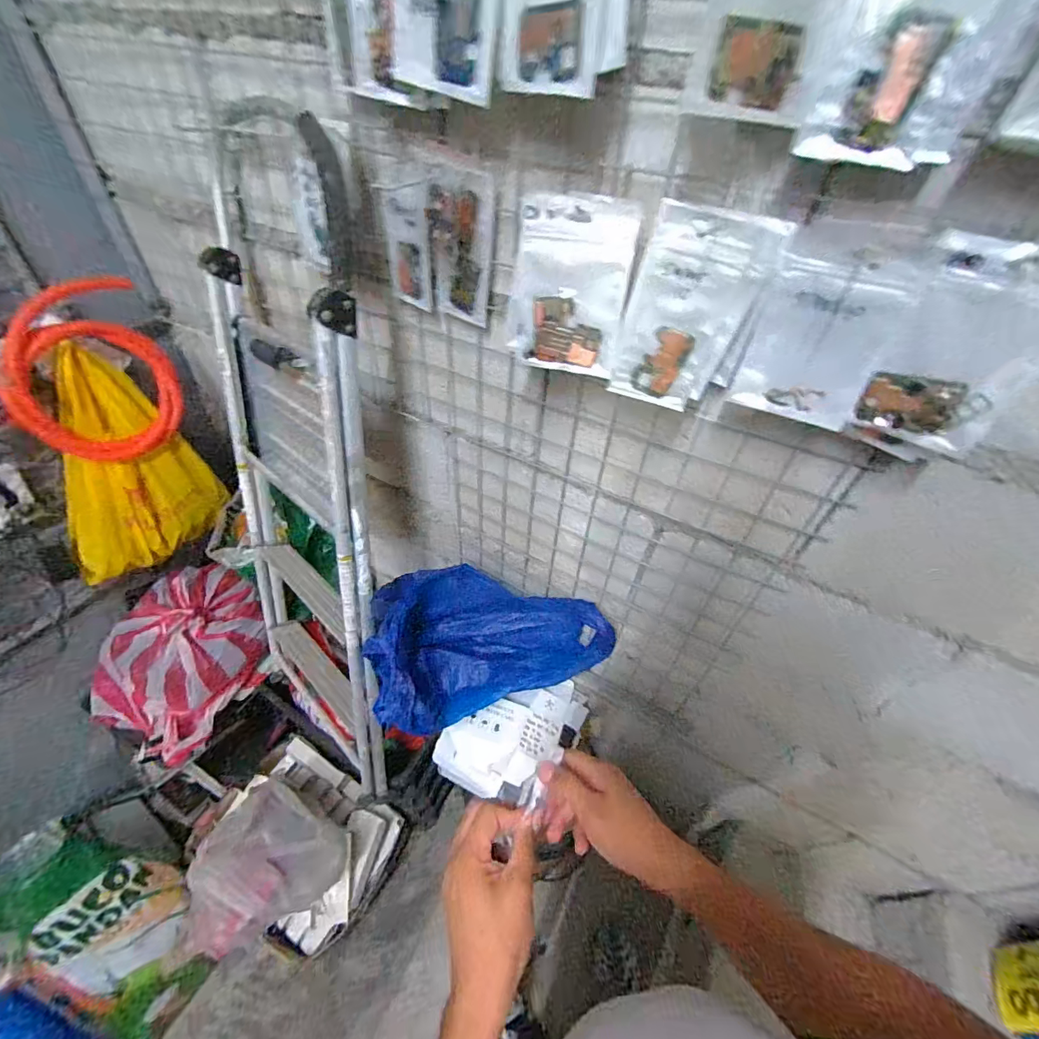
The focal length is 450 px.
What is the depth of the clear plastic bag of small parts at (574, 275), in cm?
44.3
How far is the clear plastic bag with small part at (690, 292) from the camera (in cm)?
42.8
